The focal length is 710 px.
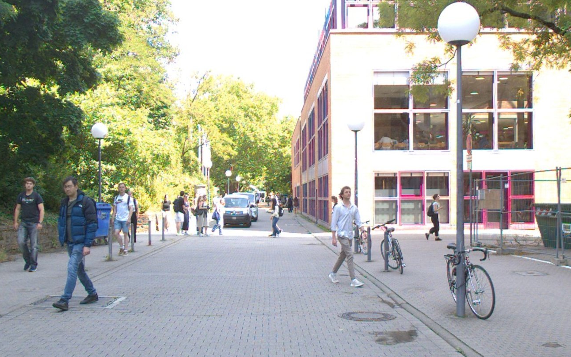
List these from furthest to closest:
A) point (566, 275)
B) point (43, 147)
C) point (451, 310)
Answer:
point (43, 147)
point (566, 275)
point (451, 310)

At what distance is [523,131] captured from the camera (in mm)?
40368

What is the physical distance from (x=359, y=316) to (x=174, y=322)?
8.25ft

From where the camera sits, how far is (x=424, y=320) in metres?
9.43

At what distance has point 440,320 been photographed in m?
9.29

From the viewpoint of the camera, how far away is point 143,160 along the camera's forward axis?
3259cm

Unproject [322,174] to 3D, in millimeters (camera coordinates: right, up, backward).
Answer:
(2112, 180, -40312)

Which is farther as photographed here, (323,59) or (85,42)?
(323,59)

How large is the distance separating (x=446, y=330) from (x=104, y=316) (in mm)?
4561

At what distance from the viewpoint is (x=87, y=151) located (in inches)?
1291

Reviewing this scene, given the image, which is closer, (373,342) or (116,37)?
(373,342)

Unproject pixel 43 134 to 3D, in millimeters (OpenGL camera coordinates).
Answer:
(-7354, 1275, -21890)

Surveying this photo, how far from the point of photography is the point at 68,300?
32.8ft

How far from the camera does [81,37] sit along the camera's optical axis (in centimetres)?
2016

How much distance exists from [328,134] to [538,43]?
62.1ft

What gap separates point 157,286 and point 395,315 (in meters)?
5.08

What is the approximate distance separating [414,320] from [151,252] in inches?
517

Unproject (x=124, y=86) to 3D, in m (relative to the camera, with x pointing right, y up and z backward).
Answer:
(-9.76, 5.33, -43.79)

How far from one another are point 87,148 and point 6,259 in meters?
15.6

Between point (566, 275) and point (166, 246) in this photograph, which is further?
point (166, 246)

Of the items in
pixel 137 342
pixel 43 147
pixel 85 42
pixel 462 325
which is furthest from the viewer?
pixel 43 147

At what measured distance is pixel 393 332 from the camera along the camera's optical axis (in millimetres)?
8694

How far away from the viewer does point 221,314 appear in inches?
391
